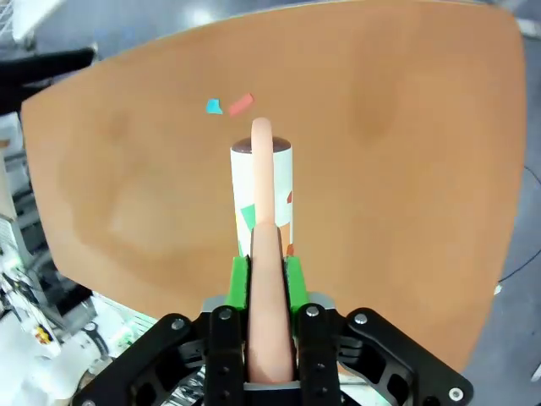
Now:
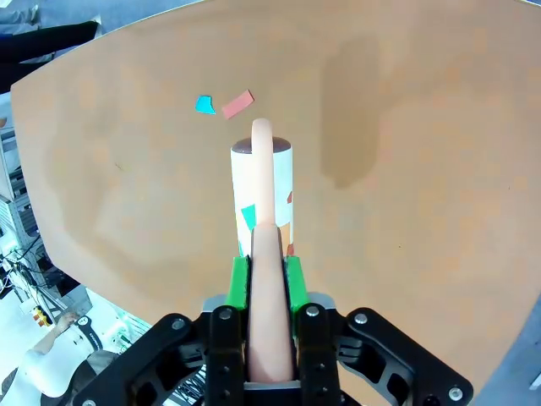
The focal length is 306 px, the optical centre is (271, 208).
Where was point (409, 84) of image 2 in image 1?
[373, 78]
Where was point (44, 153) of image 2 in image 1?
[57, 162]
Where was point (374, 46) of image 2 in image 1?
[345, 53]
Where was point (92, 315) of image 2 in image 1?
[98, 321]
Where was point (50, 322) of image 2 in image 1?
[51, 340]
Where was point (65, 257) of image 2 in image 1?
[74, 264]
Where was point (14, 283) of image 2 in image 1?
[14, 304]
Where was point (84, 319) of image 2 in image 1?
[91, 325]
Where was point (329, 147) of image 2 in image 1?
[314, 133]
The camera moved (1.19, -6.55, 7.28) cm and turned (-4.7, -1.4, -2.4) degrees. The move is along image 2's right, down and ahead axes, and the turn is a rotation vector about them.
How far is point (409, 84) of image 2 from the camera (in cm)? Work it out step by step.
Match in image 1: (373, 78)
Lens distortion: too large to triangulate
Estimated depth: about 24.7 cm
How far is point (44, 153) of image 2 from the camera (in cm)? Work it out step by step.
Match in image 1: (57, 162)
Lens distortion: too large to triangulate
Estimated depth: about 60.5 cm
